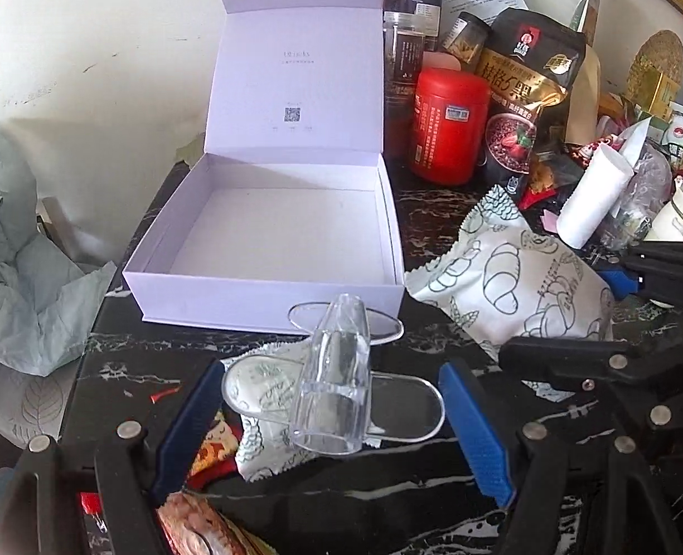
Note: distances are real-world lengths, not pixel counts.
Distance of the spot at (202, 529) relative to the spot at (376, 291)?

18.7 cm

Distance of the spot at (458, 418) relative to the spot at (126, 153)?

75.0 cm

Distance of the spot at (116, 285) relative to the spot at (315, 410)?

31.2 cm

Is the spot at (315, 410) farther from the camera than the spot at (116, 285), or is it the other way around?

The spot at (116, 285)

